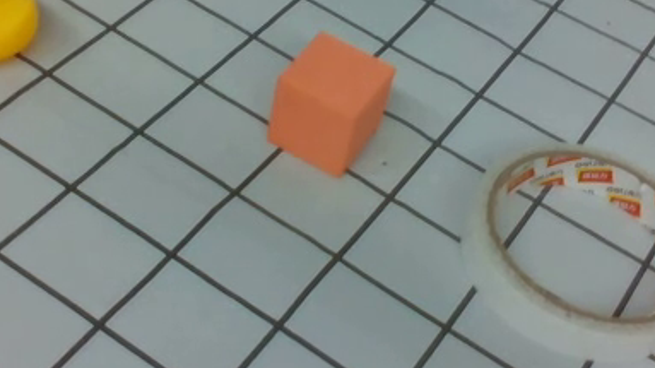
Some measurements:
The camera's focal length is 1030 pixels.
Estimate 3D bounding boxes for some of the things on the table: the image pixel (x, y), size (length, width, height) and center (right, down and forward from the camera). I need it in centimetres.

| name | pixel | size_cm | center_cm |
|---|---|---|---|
| orange cube | [330, 100] | [4.0, 3.5, 3.9] | [0.1, -2.9, 42.0] |

